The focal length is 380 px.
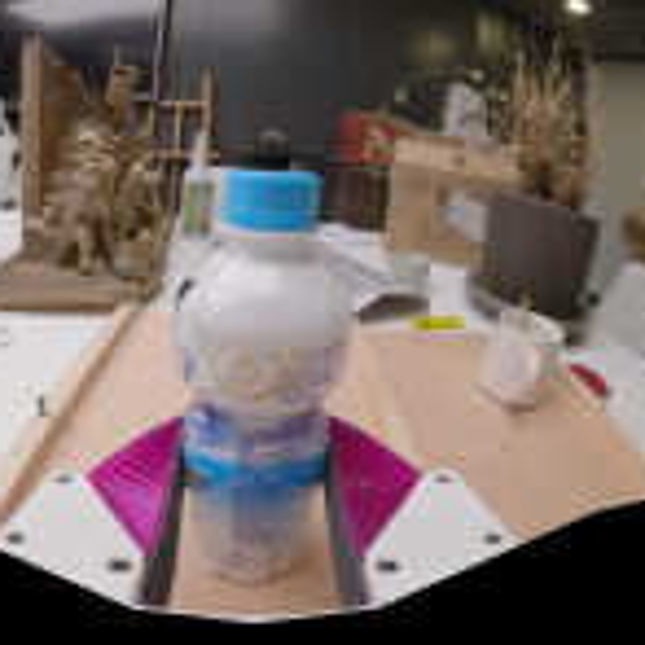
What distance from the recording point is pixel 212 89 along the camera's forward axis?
2.031 m

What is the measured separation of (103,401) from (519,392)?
1.299 ft

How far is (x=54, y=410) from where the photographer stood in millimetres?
238

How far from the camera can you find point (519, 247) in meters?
0.529

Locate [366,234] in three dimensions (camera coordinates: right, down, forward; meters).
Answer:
(0.125, -0.237, 1.034)

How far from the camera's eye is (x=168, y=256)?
66.9 centimetres

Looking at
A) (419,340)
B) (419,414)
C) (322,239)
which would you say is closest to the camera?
(419,414)

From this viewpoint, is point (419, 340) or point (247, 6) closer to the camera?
point (419, 340)

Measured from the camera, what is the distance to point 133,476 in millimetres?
99

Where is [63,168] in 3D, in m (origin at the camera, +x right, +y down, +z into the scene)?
(-0.418, -0.245, 0.484)

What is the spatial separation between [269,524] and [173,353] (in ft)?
0.938

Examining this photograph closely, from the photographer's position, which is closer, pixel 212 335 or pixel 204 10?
pixel 212 335

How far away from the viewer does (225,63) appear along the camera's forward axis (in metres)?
1.974

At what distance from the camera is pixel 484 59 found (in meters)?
2.468

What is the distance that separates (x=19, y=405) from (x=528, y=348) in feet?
1.550

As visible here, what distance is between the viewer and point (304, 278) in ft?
0.341

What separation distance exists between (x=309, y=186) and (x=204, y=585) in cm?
20.8
